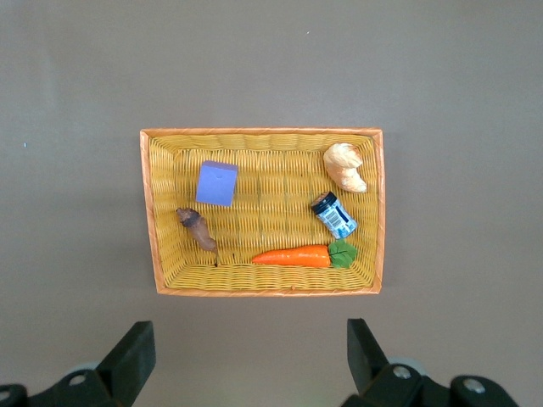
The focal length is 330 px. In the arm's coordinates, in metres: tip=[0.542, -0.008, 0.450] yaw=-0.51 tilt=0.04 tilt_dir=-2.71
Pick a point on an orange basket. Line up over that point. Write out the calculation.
Orange basket: pixel (153, 212)
Spot straight below the gripper: (271, 200)
Error right in the picture ≈ -0.192 m
Error up in the picture ≈ -0.007 m
Picture right, in the arm's axes = (cos(yaw), sin(yaw)) = (cos(-0.51), sin(-0.51)) = (0.873, -0.488)
Picture up, in the arm's axes = (-sin(yaw), cos(yaw)) = (0.488, 0.873)
Move = error right × picture right + error up × picture up = -0.192 × (0.873, -0.488) + (-0.007) × (0.488, 0.873) = (-0.171, 0.088) m
New position = tip + move = (0.542, -0.008) + (-0.171, 0.088) = (0.371, 0.080) m
Distance to move = √((-0.171)² + 0.088²) = 0.192 m
Lined up before the move (within 0.02 m)? 0.192 ≥ 0.02, so no
